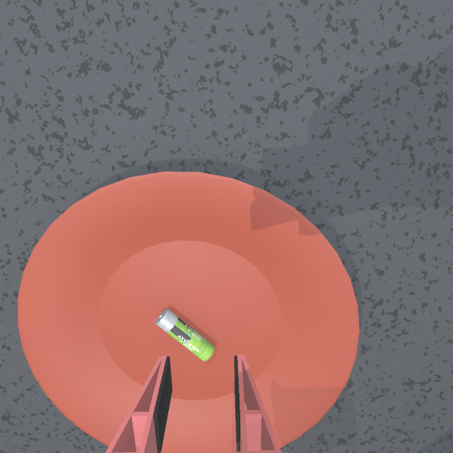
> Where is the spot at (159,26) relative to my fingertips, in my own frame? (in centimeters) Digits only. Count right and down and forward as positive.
(-3.3, -14.2, 14.5)
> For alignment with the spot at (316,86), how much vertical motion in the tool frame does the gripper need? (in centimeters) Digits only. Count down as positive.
-10.7
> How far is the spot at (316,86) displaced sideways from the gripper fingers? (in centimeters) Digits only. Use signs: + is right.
6.8
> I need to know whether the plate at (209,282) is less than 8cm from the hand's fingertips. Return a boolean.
False
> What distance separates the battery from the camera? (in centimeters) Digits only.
27.5
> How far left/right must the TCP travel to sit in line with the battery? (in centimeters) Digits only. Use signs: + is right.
-2.2
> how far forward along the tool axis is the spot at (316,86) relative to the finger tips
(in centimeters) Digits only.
14.1
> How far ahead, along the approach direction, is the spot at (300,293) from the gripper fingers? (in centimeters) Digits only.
12.8
